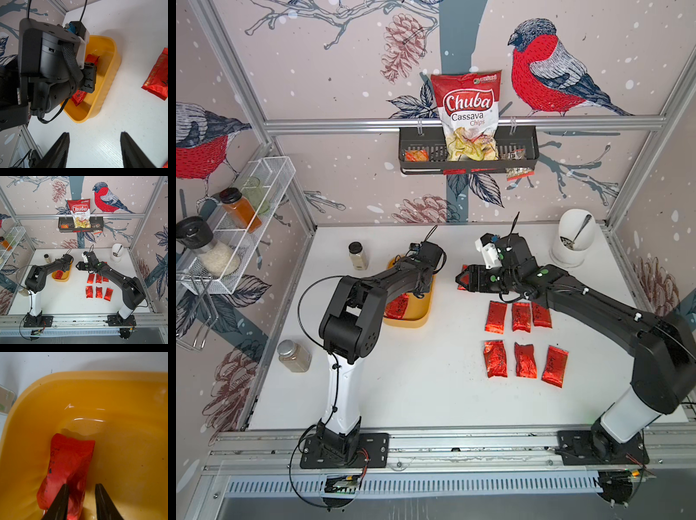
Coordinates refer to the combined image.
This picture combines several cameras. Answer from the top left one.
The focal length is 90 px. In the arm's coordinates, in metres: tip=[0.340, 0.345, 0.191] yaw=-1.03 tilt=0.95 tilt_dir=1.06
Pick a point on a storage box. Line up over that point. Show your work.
Storage box: at (110, 81)
Where the gripper would land: (135, 125)
Offset right in the image ~ -0.052 m
Offset up in the image ~ 0.114 m
Image right, in the arm's axes = (cos(yaw), sin(yaw)) = (cos(-1.03), sin(-1.03)) = (0.515, -0.857)
Image up, in the arm's axes = (-sin(yaw), cos(yaw)) = (0.857, 0.515)
Move = offset right * image right + offset up * image up = -0.052 * (0.515, -0.857) + 0.114 * (0.857, 0.515) = (0.071, 0.103) m
Goal = tip + move = (0.340, 0.345) + (0.071, 0.103) = (0.411, 0.448) m
Distance to move = sqrt(0.071**2 + 0.103**2) = 0.125 m
Lined up before the move (within 0.02 m)? 0.125 >= 0.02, so no
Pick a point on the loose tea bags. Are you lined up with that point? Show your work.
Loose tea bags: at (167, 74)
Where the gripper would land: (135, 125)
Offset right in the image ~ 0.083 m
Offset up in the image ~ 0.103 m
Image right, in the arm's axes = (cos(yaw), sin(yaw)) = (cos(-1.03), sin(-1.03)) = (0.515, -0.857)
Image up, in the arm's axes = (-sin(yaw), cos(yaw)) = (0.857, 0.515)
Move = offset right * image right + offset up * image up = 0.083 * (0.515, -0.857) + 0.103 * (0.857, 0.515) = (0.131, -0.018) m
Goal = tip + move = (0.340, 0.345) + (0.131, -0.018) = (0.471, 0.327) m
Distance to move = sqrt(0.131**2 + (-0.018)**2) = 0.132 m
Lined up (within 0.02 m)? 0.132 >= 0.02, so no
